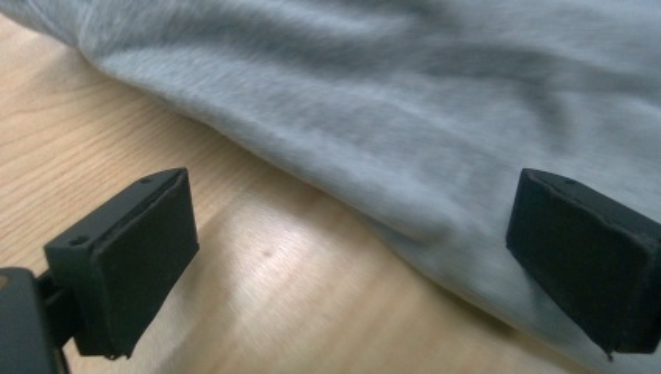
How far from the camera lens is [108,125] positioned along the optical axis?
12.1cm

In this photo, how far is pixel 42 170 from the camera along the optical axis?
113 millimetres

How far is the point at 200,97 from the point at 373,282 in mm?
74

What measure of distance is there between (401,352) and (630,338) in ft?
0.164

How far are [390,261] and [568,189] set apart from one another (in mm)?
50

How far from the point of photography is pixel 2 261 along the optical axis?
100mm

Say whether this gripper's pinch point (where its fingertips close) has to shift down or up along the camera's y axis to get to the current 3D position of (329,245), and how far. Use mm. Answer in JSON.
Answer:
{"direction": "down", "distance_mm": 23}

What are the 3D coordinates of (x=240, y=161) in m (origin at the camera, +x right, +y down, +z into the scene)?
(-0.031, -0.009, 0.116)

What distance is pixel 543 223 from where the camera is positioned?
0.080 m

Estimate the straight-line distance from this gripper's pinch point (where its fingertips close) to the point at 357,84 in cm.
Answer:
2.8

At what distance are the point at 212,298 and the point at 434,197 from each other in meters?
0.069

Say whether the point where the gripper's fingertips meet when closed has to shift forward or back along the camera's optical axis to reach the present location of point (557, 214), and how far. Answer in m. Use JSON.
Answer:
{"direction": "back", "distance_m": 0.032}

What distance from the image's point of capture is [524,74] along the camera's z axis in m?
0.115

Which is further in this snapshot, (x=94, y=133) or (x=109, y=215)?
(x=94, y=133)

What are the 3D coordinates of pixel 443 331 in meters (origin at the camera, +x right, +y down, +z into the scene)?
(0.032, 0.041, 0.095)

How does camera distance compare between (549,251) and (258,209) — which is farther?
(258,209)

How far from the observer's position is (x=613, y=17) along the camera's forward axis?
0.119m

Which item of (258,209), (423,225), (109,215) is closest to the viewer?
(109,215)

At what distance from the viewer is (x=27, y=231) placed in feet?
0.342

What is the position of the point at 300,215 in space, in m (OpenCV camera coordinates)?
(-0.010, 0.009, 0.108)

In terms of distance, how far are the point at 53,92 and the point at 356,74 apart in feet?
0.374

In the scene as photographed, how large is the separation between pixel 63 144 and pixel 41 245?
36mm

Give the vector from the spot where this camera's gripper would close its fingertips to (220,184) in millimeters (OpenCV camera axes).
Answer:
(-41, 4, 5)

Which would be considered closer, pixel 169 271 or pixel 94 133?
pixel 169 271

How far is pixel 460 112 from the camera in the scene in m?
0.109

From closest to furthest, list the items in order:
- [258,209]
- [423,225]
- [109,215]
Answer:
[109,215]
[423,225]
[258,209]

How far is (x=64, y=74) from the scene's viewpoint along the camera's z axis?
0.428ft
